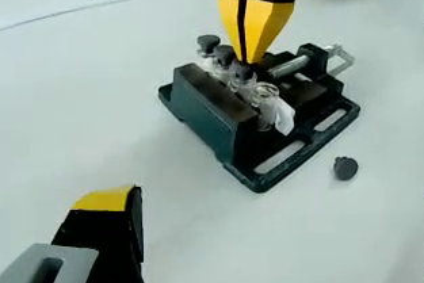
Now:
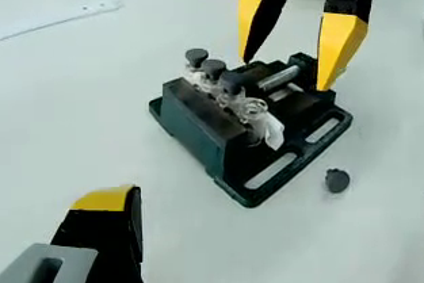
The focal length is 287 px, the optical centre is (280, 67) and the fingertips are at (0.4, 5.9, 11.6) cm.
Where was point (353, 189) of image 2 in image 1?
[360, 177]
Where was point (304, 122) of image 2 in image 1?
[312, 111]
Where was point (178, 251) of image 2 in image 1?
[185, 237]
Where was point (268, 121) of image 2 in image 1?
[279, 106]
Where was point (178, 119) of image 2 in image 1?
[188, 104]
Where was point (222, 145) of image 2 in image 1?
[233, 128]
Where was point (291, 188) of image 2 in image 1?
[300, 175]
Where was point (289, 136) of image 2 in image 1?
[298, 123]
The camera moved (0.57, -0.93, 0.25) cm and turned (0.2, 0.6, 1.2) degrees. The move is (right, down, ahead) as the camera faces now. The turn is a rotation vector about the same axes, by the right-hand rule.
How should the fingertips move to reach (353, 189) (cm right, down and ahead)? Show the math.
Same point in image 1: (360, 177)
Lens distortion: too large to triangulate
Estimated depth ≈ 20.6 cm
Right of the camera ≈ 5.8 cm
Down from the camera ≈ 9.6 cm
Offset = (right, down, depth) - fingertips = (5.8, 9.6, 20.6) - (0.4, 5.9, 11.6) = (5.4, 3.7, 9.0) cm
Between the fingers? no
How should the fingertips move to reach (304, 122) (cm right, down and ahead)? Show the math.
Same point in image 1: (312, 111)
Lens distortion: small
Without the rotation = (312, 111) rotated by (-0.2, -0.6, -1.2) degrees = (310, 111)
Disparity in y = 111 - 122 = -11 px
Pixels from centre = 111 - 67 = 44 px
Depth = (focal length * move down - pixels from centre * move ahead) / disparity = (287 * (-0.93) - 44 * 0.25) / (-11) = (-266.91 - 11) / (-11) = -277.91 / (-11) = 25.3 cm
Right of the camera ≈ 2.2 cm
Down from the camera ≈ 5.0 cm
Offset = (right, down, depth) - fingertips = (2.2, 5.0, 25.3) - (0.4, 5.9, 11.6) = (1.8, -0.9, 13.7) cm
Between the fingers? no
